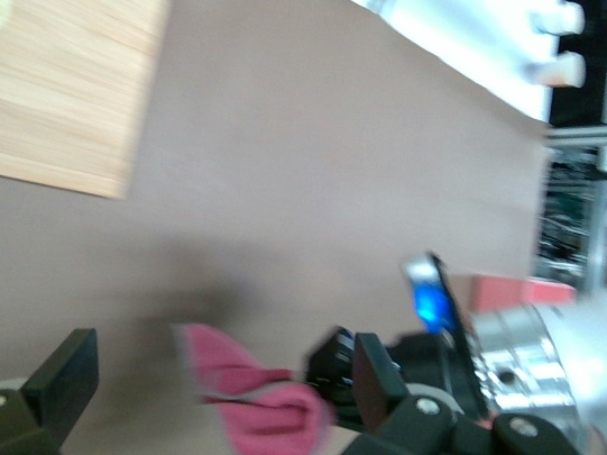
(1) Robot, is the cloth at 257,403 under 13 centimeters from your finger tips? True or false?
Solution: false
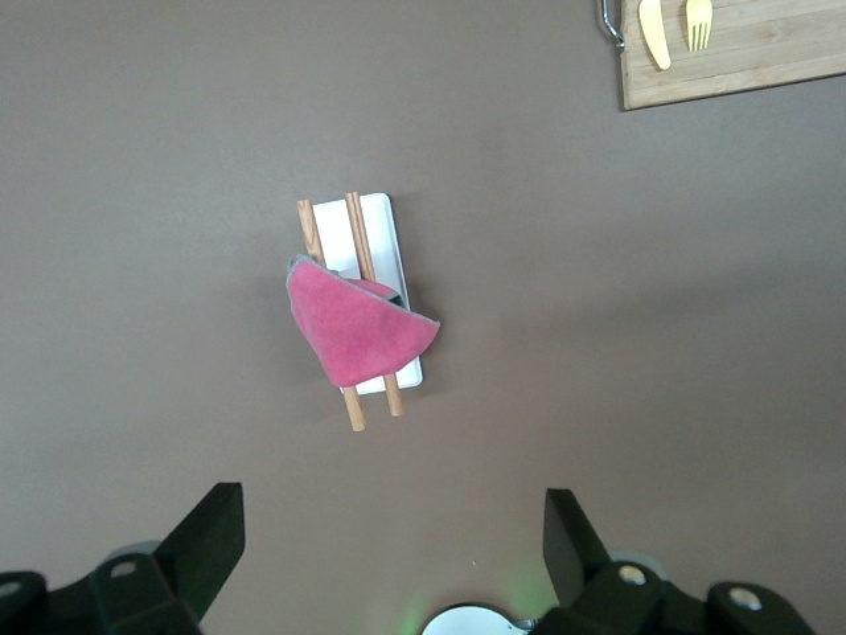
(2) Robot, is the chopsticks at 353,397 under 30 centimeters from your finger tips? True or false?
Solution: false
